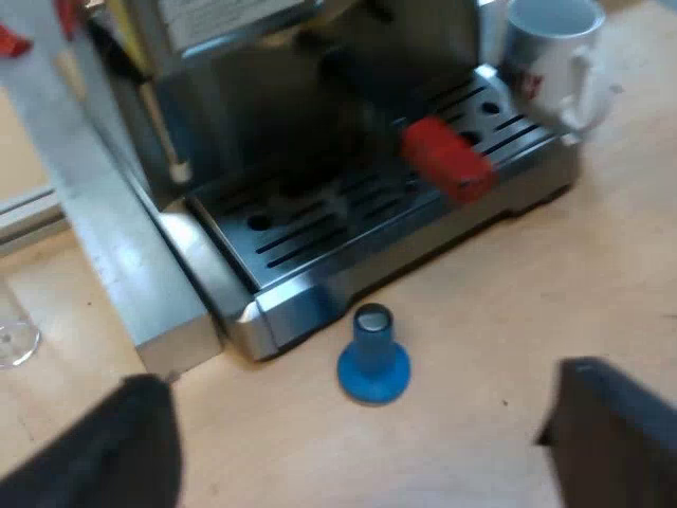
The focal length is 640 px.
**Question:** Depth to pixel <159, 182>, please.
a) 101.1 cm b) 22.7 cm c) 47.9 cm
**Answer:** c)

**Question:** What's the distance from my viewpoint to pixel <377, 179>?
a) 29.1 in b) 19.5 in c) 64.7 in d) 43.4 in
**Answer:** b)

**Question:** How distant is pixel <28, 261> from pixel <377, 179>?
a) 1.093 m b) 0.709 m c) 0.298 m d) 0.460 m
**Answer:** c)

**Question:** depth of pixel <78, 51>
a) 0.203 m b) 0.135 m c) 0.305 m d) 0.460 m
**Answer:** d)

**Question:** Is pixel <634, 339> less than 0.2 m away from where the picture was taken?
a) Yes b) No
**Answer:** b)

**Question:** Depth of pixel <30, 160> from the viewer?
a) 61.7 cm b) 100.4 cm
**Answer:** a)

